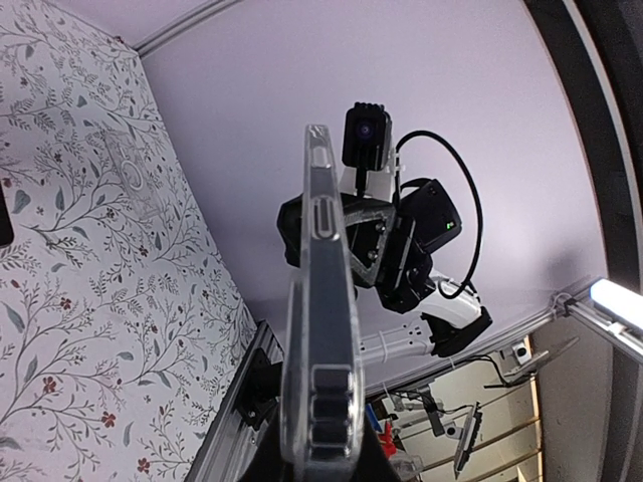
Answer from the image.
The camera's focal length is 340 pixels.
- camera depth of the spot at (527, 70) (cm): 65.9
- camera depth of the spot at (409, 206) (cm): 33.3
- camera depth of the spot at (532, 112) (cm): 67.9
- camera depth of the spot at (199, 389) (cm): 43.4
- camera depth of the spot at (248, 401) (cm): 52.6
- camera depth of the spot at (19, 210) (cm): 24.9
